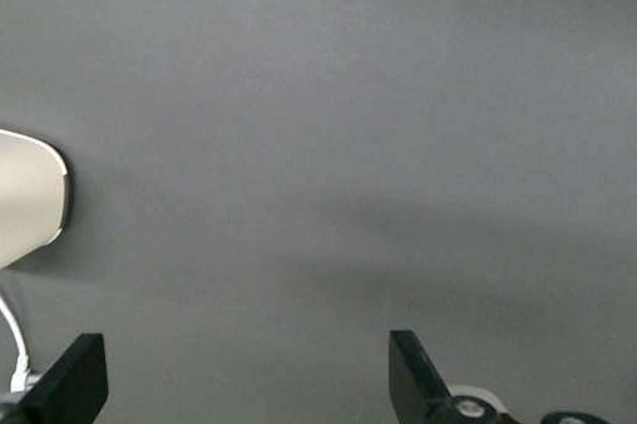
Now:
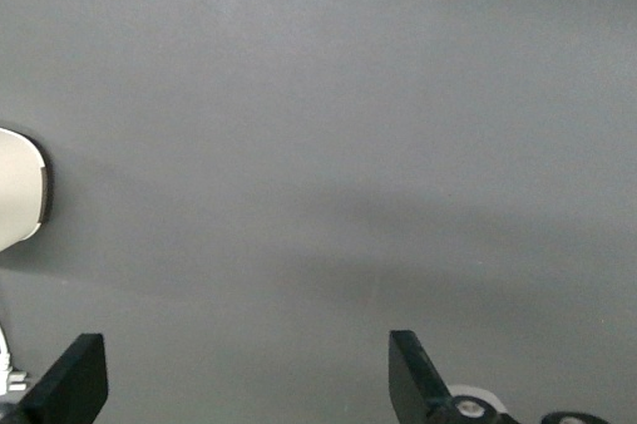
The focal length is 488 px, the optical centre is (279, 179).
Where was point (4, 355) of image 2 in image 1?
[22, 357]
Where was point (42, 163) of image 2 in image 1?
[64, 171]
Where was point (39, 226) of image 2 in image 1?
[60, 232]
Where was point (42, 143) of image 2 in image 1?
[64, 151]
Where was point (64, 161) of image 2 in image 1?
[85, 169]
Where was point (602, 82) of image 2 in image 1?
[615, 99]
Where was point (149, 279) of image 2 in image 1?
[166, 285]
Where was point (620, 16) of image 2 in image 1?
[633, 35]
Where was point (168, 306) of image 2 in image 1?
[184, 312]
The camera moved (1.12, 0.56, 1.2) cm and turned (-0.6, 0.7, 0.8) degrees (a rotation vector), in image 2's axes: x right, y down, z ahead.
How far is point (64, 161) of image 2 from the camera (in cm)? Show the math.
Same point in image 1: (85, 169)
Lens distortion: small
With the camera's turn undone = (85, 169) rotated by (0.6, -0.7, -0.8) degrees = (78, 167)
Shift in x = 78 - 64 = 14 px
Pixels from centre = 78 - 279 = -201 px
Depth = (focal length × move right - pixels from centre × move ahead) / shift = (488 × 1.12 - (-201) × 1.2) / 14 = (546.56 - (-241.2)) / 14 = 787.76 / 14 = 56.3 cm
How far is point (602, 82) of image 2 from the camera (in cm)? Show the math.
Same point in image 1: (615, 99)
Lens distortion: small
With the camera's turn undone = (615, 99) rotated by (0.6, -0.7, -0.8) degrees = (606, 90)
Shift in y = 90 - 82 = 8 px, too small to triangulate
Depth by eye ≈ 49.2 cm
